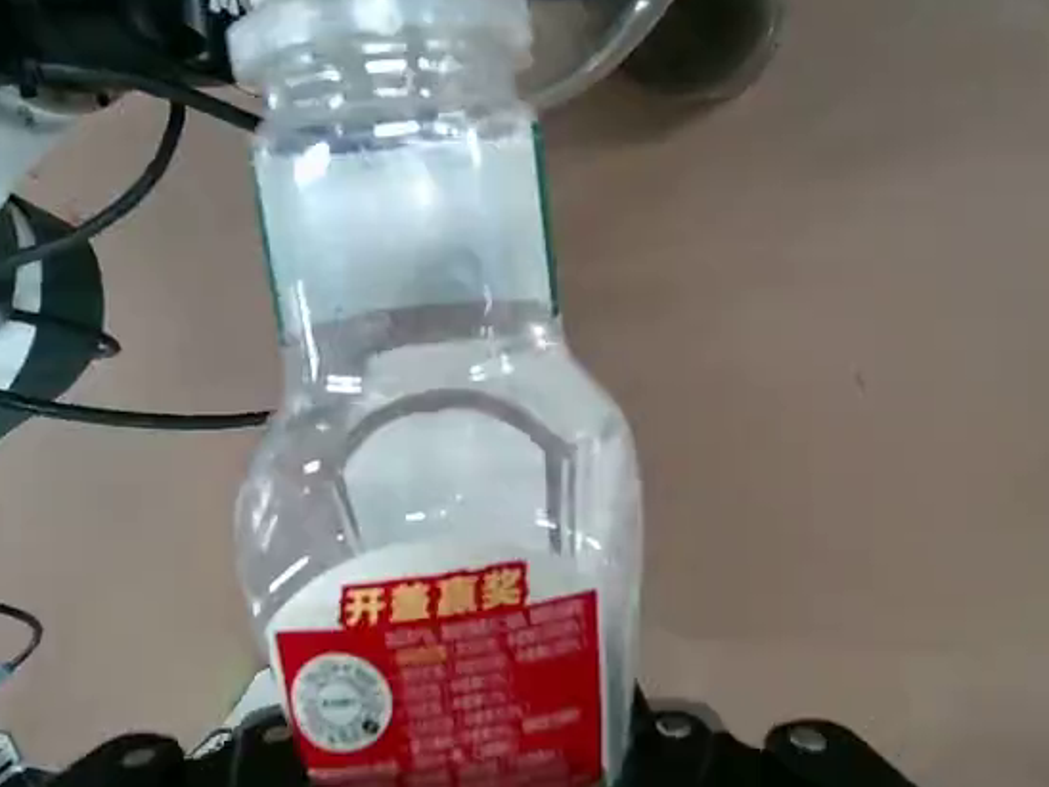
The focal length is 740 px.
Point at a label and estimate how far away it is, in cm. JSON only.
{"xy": [446, 703], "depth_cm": 9.1}
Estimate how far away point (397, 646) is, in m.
0.09
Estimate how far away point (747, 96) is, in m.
0.47
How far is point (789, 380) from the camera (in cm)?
52.3
